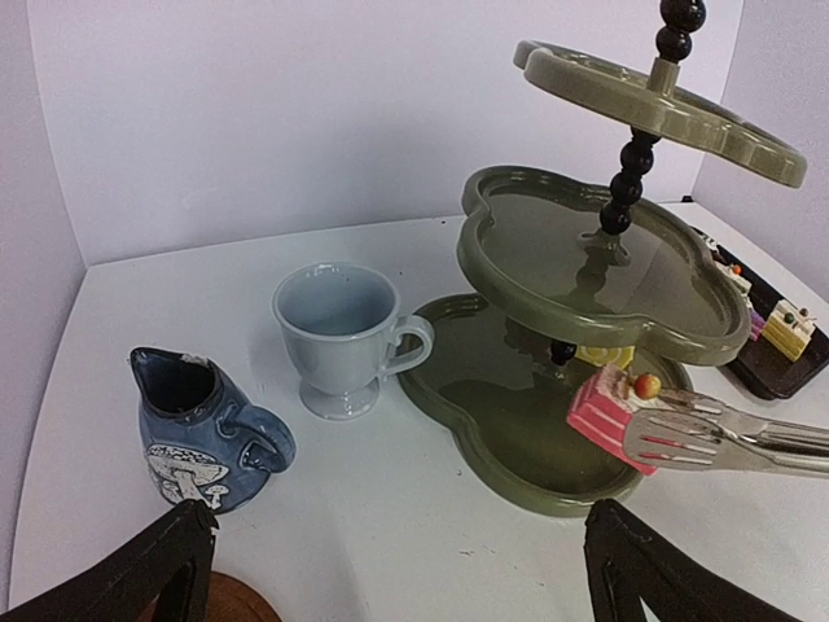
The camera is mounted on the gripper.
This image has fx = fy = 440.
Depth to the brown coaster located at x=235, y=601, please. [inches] About 8.1 inches from the camera.
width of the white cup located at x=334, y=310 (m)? roughly 0.089 metres
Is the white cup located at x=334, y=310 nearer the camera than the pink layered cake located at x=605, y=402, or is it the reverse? The pink layered cake.
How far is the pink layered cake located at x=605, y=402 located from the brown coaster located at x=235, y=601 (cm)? Just about 24.0 centimetres.
